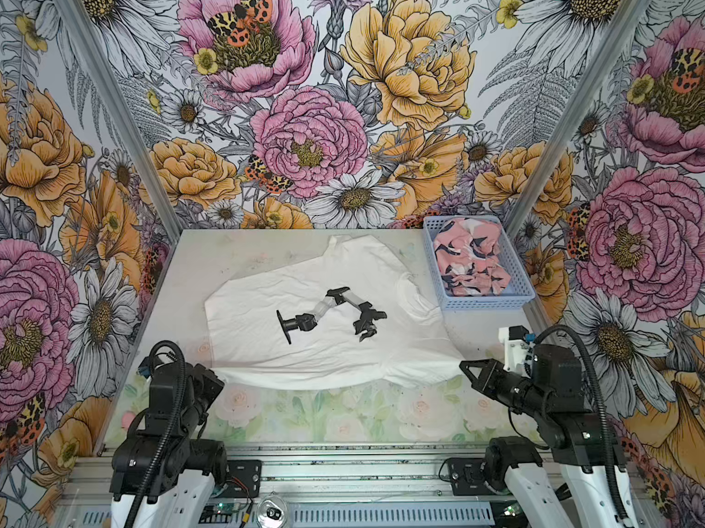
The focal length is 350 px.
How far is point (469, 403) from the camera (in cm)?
86.1
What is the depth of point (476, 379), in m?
0.645
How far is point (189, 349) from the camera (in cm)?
95.2
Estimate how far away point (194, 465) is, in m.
0.647
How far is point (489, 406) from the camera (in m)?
0.855
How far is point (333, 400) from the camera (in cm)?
86.4
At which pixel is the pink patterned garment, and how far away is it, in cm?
(467, 249), 111.2 cm
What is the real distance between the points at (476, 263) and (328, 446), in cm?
68.9
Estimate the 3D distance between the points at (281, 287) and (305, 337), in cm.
20.6
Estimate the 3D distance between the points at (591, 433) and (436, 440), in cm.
39.3
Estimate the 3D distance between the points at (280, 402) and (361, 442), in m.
0.217
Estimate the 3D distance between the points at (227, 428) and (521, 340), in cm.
67.1
